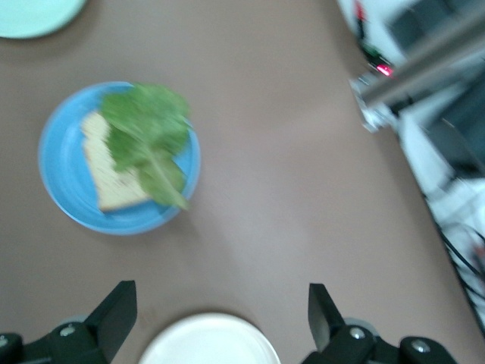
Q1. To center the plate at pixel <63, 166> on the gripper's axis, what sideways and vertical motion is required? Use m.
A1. 0.225 left, 0.056 up

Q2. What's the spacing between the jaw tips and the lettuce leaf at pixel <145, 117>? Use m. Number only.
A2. 0.282

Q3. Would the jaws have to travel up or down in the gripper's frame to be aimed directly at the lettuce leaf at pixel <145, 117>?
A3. up

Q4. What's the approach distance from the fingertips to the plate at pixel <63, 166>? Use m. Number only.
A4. 0.229

